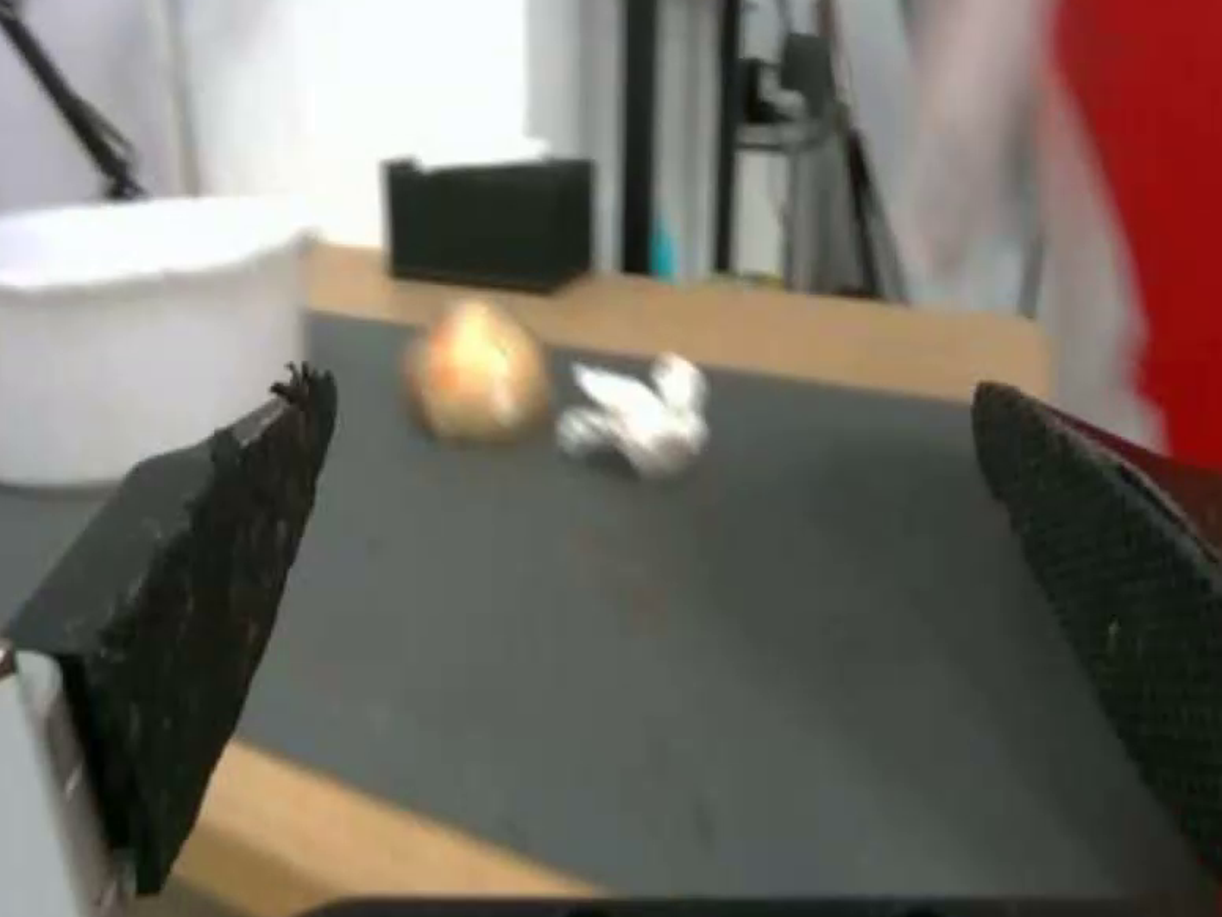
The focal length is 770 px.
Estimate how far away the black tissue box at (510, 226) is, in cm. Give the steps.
True span ≈ 23.4 cm
Edges: (388, 226), (591, 226)
Apparent span = 591 - 388 = 203 px
Depth = focal length * true span / apparent span = 770 * 23.4 / 203 = 88.8 cm
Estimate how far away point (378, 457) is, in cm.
44.5
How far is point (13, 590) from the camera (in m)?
0.34
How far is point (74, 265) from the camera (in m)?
0.55
